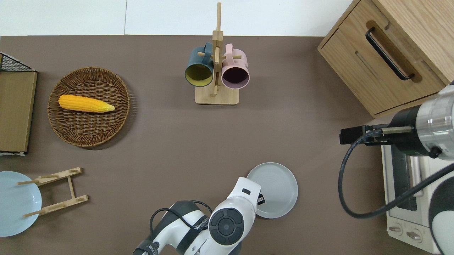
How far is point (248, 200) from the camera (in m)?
0.61
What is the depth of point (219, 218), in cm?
48.5
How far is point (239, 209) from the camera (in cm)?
50.4
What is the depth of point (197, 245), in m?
0.52
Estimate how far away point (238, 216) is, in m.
0.49
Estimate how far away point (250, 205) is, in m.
0.60
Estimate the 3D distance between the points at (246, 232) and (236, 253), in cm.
6.3
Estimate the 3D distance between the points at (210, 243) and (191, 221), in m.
0.07
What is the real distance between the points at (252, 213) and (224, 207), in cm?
11.3
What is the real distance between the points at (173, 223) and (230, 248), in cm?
13.3
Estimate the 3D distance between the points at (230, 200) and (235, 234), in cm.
7.6
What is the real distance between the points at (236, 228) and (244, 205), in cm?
7.1
